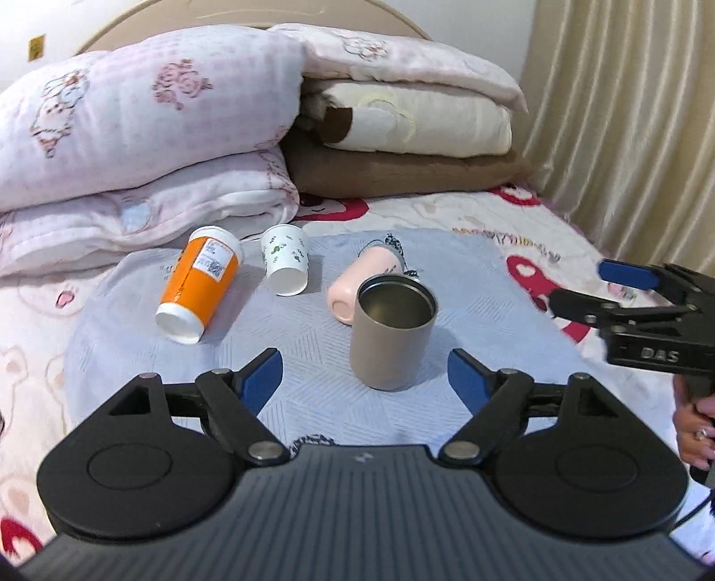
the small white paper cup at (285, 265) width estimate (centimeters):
6
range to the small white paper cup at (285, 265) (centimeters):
41
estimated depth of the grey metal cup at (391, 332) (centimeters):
29
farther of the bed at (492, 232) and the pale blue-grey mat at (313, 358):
bed
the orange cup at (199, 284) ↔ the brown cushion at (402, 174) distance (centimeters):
51
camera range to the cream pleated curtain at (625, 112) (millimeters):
742
